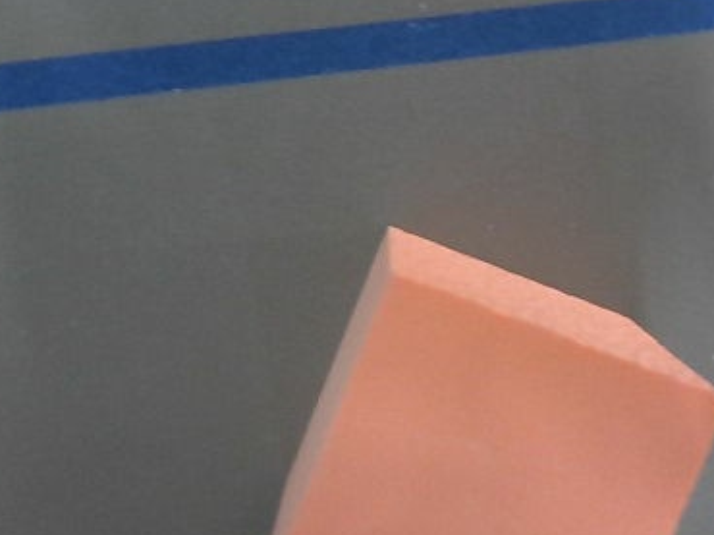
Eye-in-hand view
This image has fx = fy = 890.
Question: From where this photo was taken, how far away is pixel (556, 497)? Report lengths in centimetres.
Answer: 14.5

Question: Estimate the true distance between pixel (556, 497) and pixel (161, 14). Report lengths in centimetres.
Answer: 13.1

Question: depth from camera for pixel (234, 362)
Report lengths in centimetres.
Answer: 21.2

